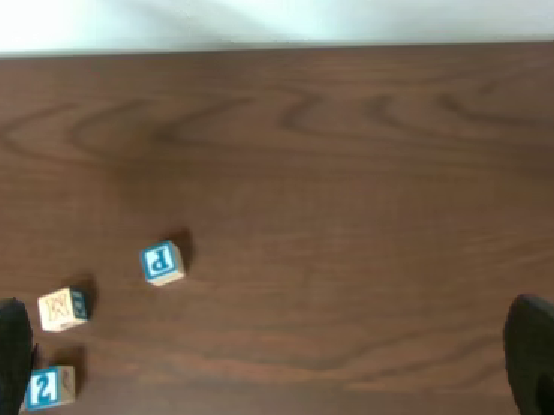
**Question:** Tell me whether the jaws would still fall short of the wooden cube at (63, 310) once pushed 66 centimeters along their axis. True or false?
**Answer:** False

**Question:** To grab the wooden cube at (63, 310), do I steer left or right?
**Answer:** left

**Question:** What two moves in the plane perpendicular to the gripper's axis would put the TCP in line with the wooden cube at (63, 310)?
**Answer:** 18.0 centimeters to the left and 23.7 centimeters down

